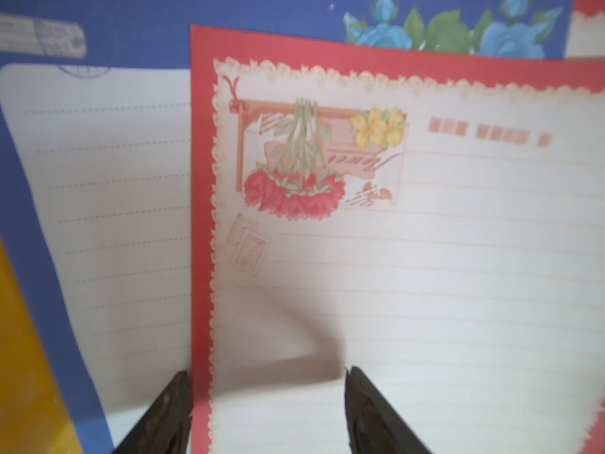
For this image, determine the depth of point (312, 247). Answer in cm. A rough figure will do.
9 centimetres

For this image, determine the depth of point (377, 299). Answer in cm. A rough figure will do.
10 centimetres

For this image, determine the depth of point (267, 263). Answer in cm. A rough figure will do.
9 centimetres

